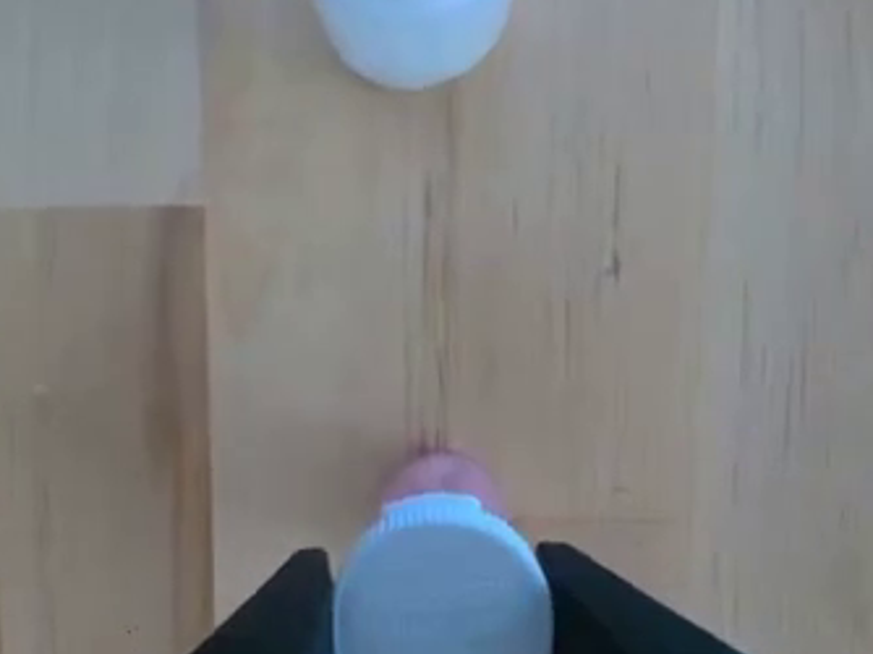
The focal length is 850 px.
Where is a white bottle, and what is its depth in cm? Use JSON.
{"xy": [435, 17], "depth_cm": 11.7}
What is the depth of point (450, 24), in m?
0.119
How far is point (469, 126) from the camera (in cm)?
14.6
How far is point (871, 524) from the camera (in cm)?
15.1
